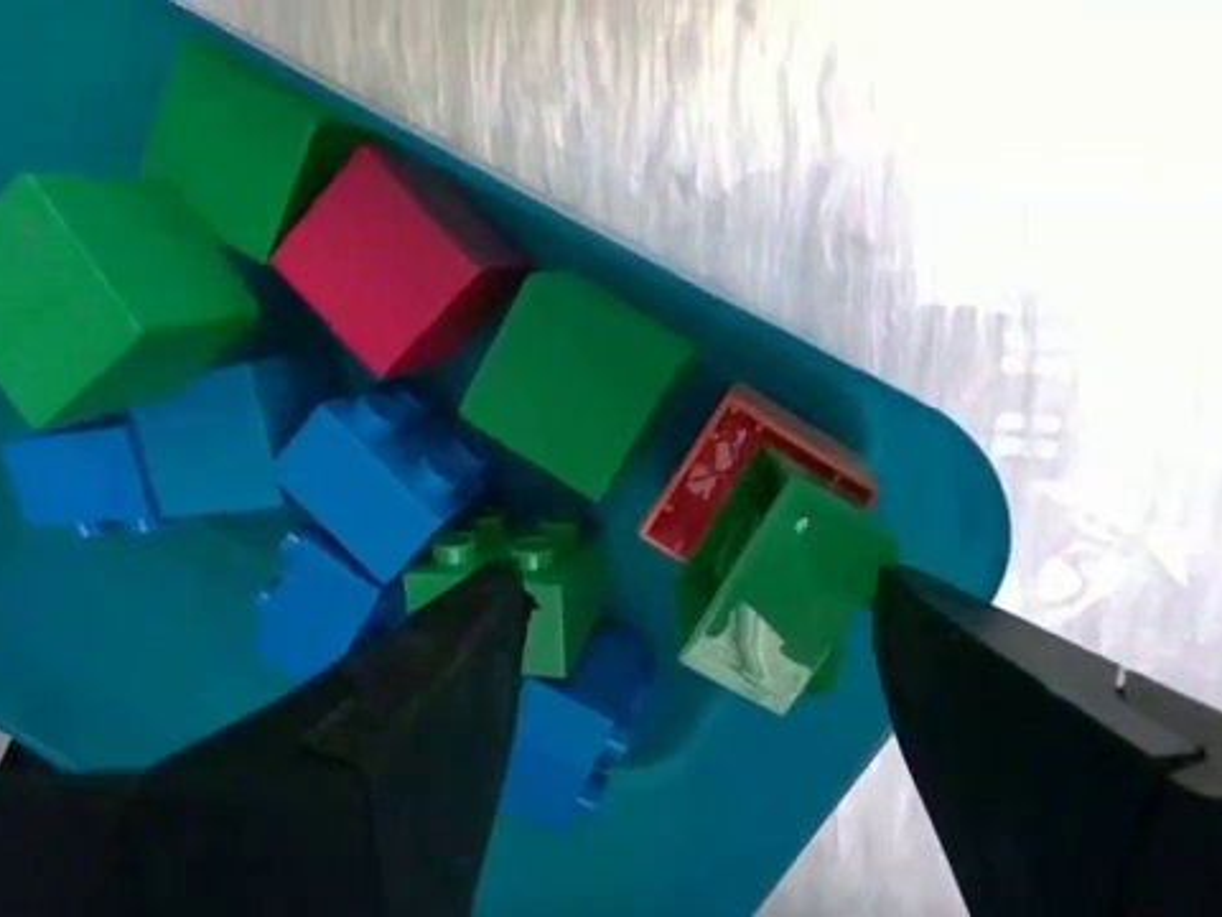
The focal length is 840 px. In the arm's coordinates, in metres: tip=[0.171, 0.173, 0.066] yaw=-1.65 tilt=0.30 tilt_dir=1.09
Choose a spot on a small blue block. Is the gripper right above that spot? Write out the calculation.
Small blue block: at (82, 492)
Where the gripper would land: (735, 569)
Error right in the image: about -0.139 m
Error up in the image: about -0.004 m
Image right, in the arm's axes = (cos(yaw), sin(yaw)) = (cos(-1.65), sin(-1.65)) = (-0.079, -0.997)
Image up, in the arm's axes = (-sin(yaw), cos(yaw)) = (0.997, -0.079)
Move = error right * image right + error up * image up = -0.139 * (-0.079, -0.997) + (-0.004) * (0.997, -0.079) = (0.007, 0.139) m
New position = tip + move = (0.171, 0.173) + (0.007, 0.139) = (0.178, 0.312) m
Distance to move = sqrt(0.007^2 + 0.139^2) = 0.139 m
Lined up (within 0.02 m)? 0.139 >= 0.02, so no
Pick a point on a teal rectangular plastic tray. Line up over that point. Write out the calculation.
Teal rectangular plastic tray: at (77, 635)
Where the gripper would land: (735, 569)
Error right in the image: about -0.145 m
Error up in the image: about -0.037 m
Image right, in the arm's axes = (cos(yaw), sin(yaw)) = (cos(-1.65), sin(-1.65)) = (-0.079, -0.997)
Image up, in the arm's axes = (-sin(yaw), cos(yaw)) = (0.997, -0.079)
Move = error right * image right + error up * image up = -0.145 * (-0.079, -0.997) + (-0.037) * (0.997, -0.079) = (-0.025, 0.147) m
New position = tip + move = (0.171, 0.173) + (-0.025, 0.147) = (0.146, 0.320) m
Distance to move = sqrt((-0.025)^2 + 0.147^2) = 0.149 m
Lined up to begin with (within 0.02 m)? 0.149 >= 0.02, so no
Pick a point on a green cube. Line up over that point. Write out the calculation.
Green cube: at (87, 289)
Where the gripper would land: (735, 569)
Error right in the image: about -0.099 m
Error up in the image: about 0.038 m
Image right, in the arm's axes = (cos(yaw), sin(yaw)) = (cos(-1.65), sin(-1.65)) = (-0.079, -0.997)
Image up, in the arm's axes = (-sin(yaw), cos(yaw)) = (0.997, -0.079)
Move = error right * image right + error up * image up = -0.099 * (-0.079, -0.997) + 0.038 * (0.997, -0.079) = (0.046, 0.096) m
New position = tip + move = (0.171, 0.173) + (0.046, 0.096) = (0.217, 0.269) m
Distance to move = sqrt(0.046^2 + 0.096^2) = 0.106 m
Lined up to begin with (within 0.02 m)? 0.106 >= 0.02, so no
